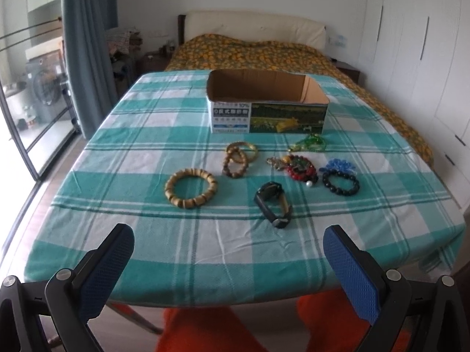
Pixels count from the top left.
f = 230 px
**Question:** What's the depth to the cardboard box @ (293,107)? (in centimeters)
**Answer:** 47.5 cm.

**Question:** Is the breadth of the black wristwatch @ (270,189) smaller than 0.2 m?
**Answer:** yes

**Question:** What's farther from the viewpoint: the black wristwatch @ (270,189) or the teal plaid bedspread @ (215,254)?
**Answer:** I'd go with the black wristwatch.

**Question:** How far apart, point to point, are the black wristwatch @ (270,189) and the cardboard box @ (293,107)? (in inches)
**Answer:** Somewhere around 8.8 in.

